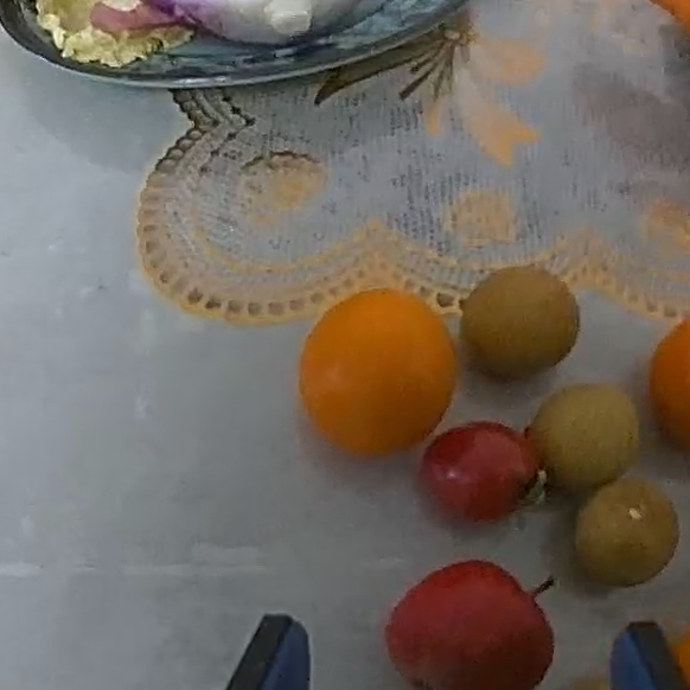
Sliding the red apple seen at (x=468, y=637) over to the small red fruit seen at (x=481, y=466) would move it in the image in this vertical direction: up.
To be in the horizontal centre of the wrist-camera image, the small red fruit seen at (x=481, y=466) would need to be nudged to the left.
